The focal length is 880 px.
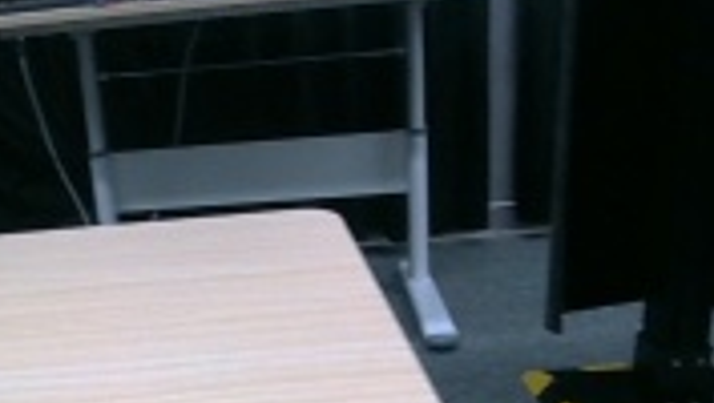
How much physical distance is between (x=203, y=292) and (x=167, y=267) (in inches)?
1.79

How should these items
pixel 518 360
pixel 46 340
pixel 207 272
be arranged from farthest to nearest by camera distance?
1. pixel 518 360
2. pixel 207 272
3. pixel 46 340

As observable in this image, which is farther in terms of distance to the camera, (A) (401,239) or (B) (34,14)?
(A) (401,239)

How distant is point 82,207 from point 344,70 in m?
0.772

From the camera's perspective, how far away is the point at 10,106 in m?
2.225

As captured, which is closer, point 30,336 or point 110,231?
point 30,336

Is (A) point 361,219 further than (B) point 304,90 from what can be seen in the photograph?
Yes

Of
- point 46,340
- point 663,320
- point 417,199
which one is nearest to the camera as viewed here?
point 46,340

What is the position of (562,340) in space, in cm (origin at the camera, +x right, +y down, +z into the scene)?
(42.0, 29.2, 187.0)

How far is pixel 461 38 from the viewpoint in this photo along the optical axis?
2.428 metres

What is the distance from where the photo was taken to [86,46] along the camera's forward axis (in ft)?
6.434

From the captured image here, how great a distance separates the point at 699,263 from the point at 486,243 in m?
1.111

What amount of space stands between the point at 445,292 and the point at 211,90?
76.5 cm

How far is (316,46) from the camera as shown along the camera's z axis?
7.395 ft

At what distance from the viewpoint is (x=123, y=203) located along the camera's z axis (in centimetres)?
205.6

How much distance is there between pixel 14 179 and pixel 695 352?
66.42 inches

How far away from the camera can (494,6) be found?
2.426m

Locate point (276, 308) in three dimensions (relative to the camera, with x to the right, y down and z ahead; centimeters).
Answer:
(-3.7, 4.9, 39.7)

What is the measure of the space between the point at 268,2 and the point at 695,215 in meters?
0.794

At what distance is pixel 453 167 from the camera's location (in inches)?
98.94

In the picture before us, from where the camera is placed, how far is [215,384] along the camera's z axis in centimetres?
32.1

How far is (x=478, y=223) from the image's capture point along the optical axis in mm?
2568

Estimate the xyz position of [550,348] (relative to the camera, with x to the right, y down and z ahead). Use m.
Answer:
(0.387, 0.302, 1.826)
